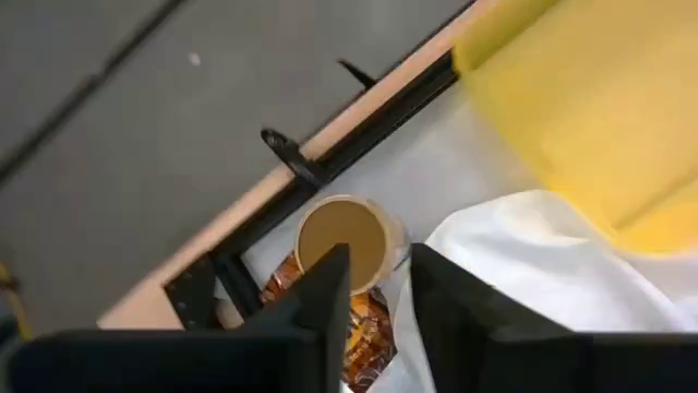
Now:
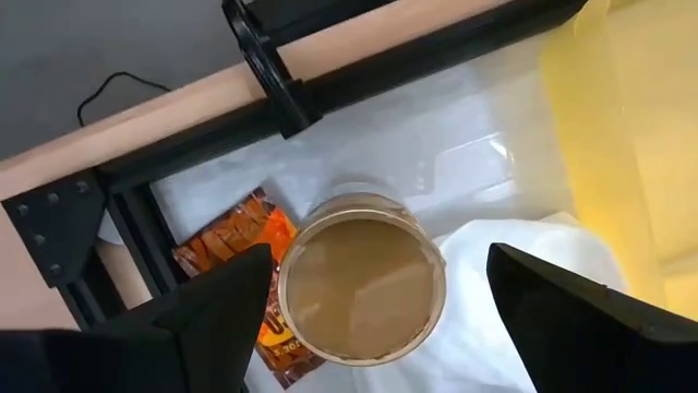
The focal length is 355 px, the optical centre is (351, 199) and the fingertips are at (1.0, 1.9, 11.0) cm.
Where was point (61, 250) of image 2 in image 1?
[194, 310]
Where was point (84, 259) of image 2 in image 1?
[207, 314]
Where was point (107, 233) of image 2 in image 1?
[218, 292]
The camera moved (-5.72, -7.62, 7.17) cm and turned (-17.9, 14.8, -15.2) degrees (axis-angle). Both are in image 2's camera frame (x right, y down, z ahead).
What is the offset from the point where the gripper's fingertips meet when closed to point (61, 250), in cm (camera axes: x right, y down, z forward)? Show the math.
Match in image 1: (194, 310)
Lens distortion: small
Corrected for the turn = (194, 310) rotated by (17.9, -14.8, 15.2) degrees = (62, 141)
Parallax in y = 141 - 250 = -109 px
Pixels from centre = 141 - 199 = -58 px
Depth = (focal length * move down - pixels from centre * move ahead) / parallax = (355 * (-7.62) - (-58) * 7.17) / (-109) = (-2705.1 - (-415.86)) / (-109) = -2289.24 / (-109) = 21.0 cm
Right of the camera: about -17.4 cm
Down from the camera: about 3.1 cm
From the fingertips = (right, down, depth) - fingertips = (-17.4, 3.1, 21.0) - (1.0, 1.9, 11.0) = (-18.4, 1.2, 10.0) cm
Between the fingers? no
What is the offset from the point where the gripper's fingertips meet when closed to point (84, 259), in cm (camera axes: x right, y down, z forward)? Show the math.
Match in image 1: (207, 314)
Lens distortion: small
Corrected for the turn = (207, 314) rotated by (17.9, -14.8, 15.2) degrees = (79, 149)
Parallax in y = 149 - 259 = -110 px
Pixels from centre = 149 - 199 = -50 px
Depth = (focal length * move down - pixels from centre * move ahead) / parallax = (355 * (-7.62) - (-50) * 7.17) / (-110) = (-2705.1 - (-358.5)) / (-110) = -2346.6 / (-110) = 21.3 cm
Right of the camera: about -16.2 cm
Down from the camera: about 3.7 cm
From the fingertips = (right, down, depth) - fingertips = (-16.2, 3.7, 21.3) - (1.0, 1.9, 11.0) = (-17.2, 1.8, 10.3) cm
Between the fingers? no
